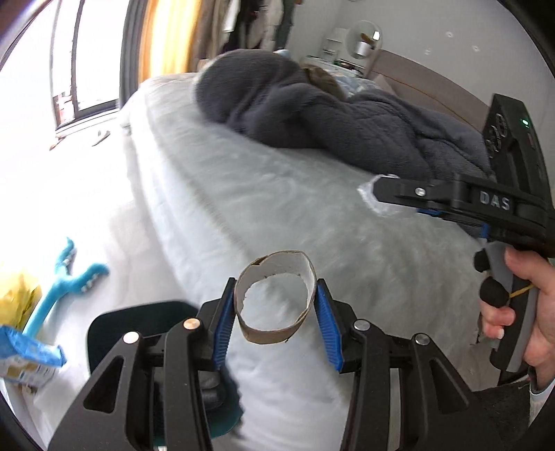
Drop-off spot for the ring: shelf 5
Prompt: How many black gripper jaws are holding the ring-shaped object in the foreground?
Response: Two black jaws are holding it.

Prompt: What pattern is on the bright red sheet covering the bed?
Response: The bed's sheet is grey, not red.

Prompt: What is the depth value of pixel (271, 306)?
Response: Approximately 16.1 centimeters.

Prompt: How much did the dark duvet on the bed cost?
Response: The photo can't show its price.

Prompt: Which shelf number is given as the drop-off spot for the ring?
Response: Shelf 5

